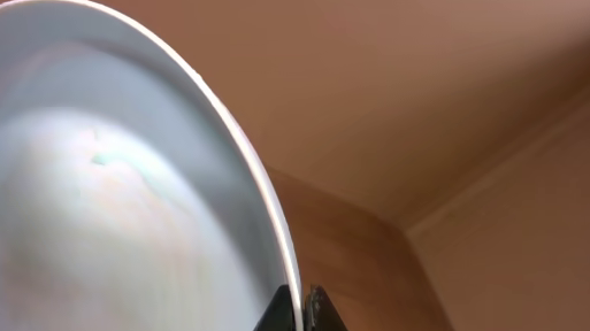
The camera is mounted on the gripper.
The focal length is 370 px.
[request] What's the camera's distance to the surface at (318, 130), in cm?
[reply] 68.4 centimetres.
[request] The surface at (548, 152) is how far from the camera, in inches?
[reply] 30.4 inches.
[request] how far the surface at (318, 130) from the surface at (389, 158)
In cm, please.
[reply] 18.5 centimetres.
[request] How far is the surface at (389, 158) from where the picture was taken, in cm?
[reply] 77.4 centimetres.
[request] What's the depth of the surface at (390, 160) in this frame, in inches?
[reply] 30.7 inches.
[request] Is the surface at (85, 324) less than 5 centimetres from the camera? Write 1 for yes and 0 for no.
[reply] 0
